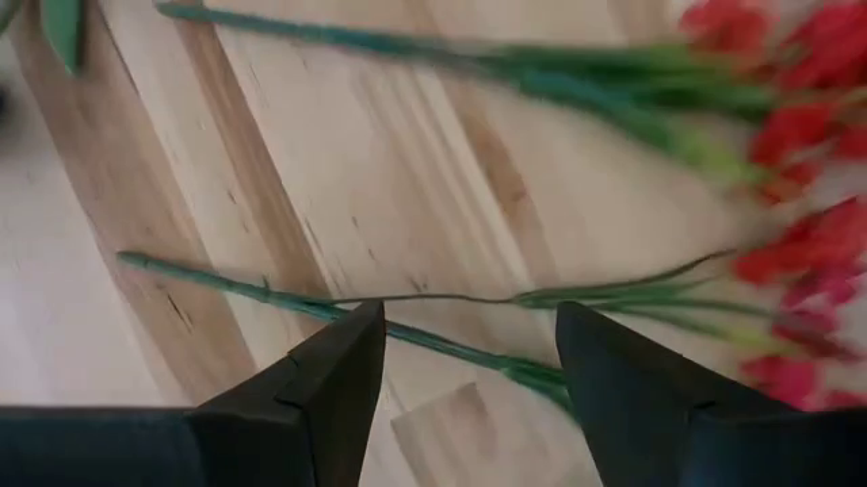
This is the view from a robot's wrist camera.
Query: Still short of the stem seen at (453, 346) after the jaws advance 100 mm straight ahead? (yes/no)
Result: no
Query: how much do i slide the jaws over and up or down so they're lined up on the stem seen at (453, 346)
Result: 3 mm to the left and 54 mm down
